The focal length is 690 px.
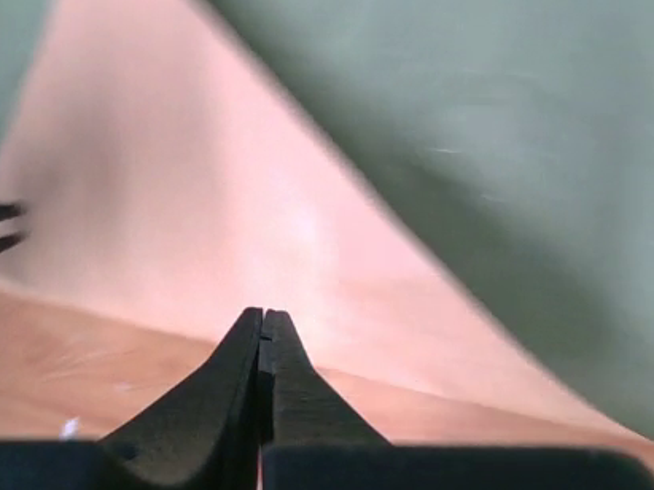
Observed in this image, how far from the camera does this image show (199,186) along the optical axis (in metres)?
0.28

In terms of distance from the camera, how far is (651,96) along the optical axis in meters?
0.20

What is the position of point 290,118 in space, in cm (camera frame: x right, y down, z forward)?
(-1.4, -4.7, 25.6)

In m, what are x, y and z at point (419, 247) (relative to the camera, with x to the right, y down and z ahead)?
(0.032, 0.001, 0.240)

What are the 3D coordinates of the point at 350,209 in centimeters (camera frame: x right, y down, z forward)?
(0.8, -1.3, 25.0)

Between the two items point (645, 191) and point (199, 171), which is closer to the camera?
point (645, 191)

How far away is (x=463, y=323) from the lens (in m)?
0.24

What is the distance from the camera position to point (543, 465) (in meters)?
0.03

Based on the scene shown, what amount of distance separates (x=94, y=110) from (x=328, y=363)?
15.1 cm

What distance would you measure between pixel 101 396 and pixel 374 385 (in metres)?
0.14

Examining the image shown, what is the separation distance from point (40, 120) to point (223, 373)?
9.98 inches

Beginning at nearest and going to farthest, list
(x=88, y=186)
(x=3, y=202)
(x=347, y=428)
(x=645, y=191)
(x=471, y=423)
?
(x=347, y=428), (x=645, y=191), (x=471, y=423), (x=88, y=186), (x=3, y=202)

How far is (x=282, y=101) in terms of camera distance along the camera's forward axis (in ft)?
0.84

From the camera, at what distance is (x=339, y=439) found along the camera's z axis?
0.08 metres

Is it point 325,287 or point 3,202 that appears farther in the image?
point 3,202

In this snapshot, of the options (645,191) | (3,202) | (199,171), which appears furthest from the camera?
(3,202)

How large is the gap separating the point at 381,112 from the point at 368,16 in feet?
0.11

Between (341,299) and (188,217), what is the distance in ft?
0.25

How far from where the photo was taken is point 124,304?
0.998 ft

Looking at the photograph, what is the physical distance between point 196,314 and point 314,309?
0.184ft

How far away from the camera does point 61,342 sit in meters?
0.33

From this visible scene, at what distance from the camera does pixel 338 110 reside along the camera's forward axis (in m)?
0.25

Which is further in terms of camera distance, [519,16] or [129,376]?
[129,376]
